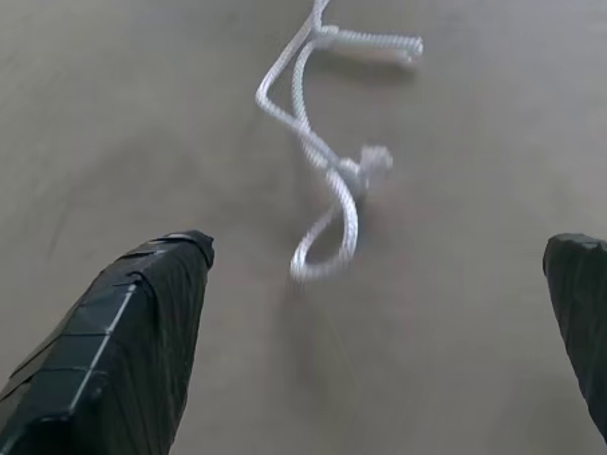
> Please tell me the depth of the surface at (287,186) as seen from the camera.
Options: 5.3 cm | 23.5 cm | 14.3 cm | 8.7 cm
14.3 cm
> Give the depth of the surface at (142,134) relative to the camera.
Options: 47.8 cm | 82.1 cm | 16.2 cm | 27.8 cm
16.2 cm
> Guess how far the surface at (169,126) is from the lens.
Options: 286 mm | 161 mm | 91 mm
161 mm
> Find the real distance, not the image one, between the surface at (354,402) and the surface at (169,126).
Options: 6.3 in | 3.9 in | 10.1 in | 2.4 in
3.9 in
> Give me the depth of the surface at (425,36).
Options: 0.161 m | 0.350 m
0.161 m
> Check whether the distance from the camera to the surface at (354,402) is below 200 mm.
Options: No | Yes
Yes
